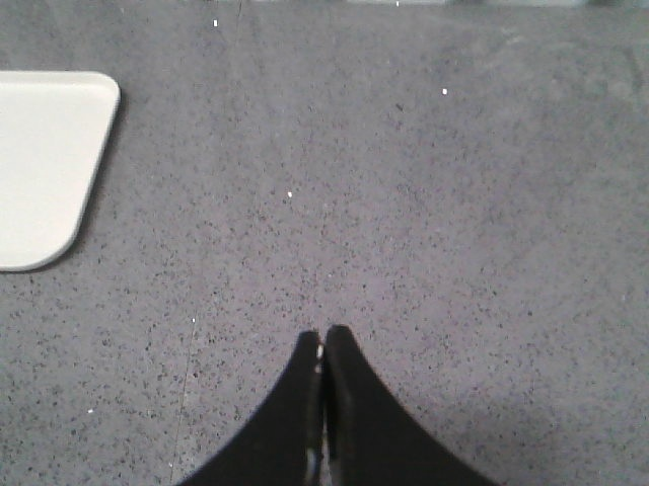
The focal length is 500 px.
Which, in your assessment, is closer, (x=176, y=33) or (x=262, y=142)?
(x=262, y=142)

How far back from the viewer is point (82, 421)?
30.5 centimetres

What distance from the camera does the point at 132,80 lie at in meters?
0.494

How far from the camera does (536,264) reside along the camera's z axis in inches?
15.12

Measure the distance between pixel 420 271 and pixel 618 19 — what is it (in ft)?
1.465

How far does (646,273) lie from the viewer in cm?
38.3

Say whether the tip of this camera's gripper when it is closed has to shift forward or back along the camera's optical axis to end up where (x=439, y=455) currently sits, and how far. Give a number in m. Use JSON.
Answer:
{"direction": "back", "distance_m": 0.050}

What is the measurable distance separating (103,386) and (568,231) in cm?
36.0

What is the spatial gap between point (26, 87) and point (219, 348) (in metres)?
0.333

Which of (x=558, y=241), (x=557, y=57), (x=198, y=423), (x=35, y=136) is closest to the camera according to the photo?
(x=198, y=423)

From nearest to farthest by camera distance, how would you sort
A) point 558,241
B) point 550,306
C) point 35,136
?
point 550,306 < point 558,241 < point 35,136

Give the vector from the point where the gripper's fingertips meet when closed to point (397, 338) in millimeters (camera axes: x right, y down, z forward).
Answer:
(49, 42, 228)

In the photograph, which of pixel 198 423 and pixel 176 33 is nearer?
pixel 198 423

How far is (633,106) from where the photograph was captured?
0.497 m

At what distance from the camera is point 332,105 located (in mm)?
483

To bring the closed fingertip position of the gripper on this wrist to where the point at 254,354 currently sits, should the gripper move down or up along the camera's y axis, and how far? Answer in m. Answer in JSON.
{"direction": "down", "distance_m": 0.051}

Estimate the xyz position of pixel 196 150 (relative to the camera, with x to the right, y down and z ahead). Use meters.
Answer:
(-0.110, -0.071, 0.441)

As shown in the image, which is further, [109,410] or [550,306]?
[550,306]

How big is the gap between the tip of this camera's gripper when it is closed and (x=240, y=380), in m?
0.224

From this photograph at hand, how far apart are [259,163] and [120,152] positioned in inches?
4.75

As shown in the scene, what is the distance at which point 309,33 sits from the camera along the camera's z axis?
0.552 meters

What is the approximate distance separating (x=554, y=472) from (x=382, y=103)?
1.105 feet

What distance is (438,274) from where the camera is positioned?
375mm

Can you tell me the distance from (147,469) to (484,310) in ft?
0.793

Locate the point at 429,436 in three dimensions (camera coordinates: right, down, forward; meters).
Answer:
(0.015, 0.029, 0.071)

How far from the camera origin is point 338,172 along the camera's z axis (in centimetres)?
43.2

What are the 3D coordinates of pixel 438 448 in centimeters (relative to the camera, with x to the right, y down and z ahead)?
(1.6, 3.0, 6.9)
